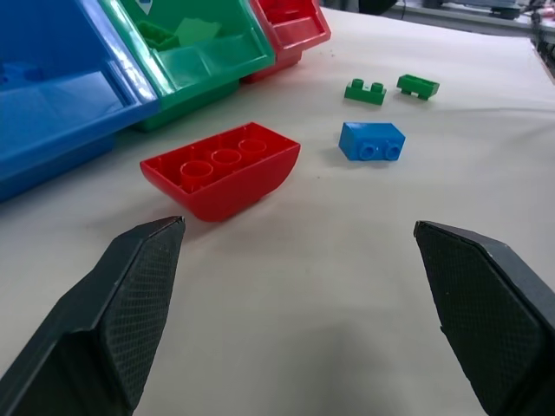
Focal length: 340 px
What's the depth to pixel (x=55, y=148)?
=> 13.5 cm, roughly.
closer to camera: pixel (x=467, y=341) or pixel (x=194, y=263)?
=> The nearer one is pixel (x=467, y=341).
Which one is farther, camera-wise: pixel (x=206, y=239) or pixel (x=159, y=312)?
=> Pixel (x=206, y=239) is the more distant one.
Please give distance of pixel (x=467, y=341) from pixel (x=194, y=263).
=> Approximately 9.3 cm.
dist pixel (x=513, y=289) to pixel (x=487, y=239)?
=> Roughly 1.9 cm.
How far into the scene is pixel (x=513, y=289), counting from the camera?
=> Around 6.3 cm.
From this vantage point, how far off is pixel (x=487, y=239)?
=> Maybe 7.9 cm.
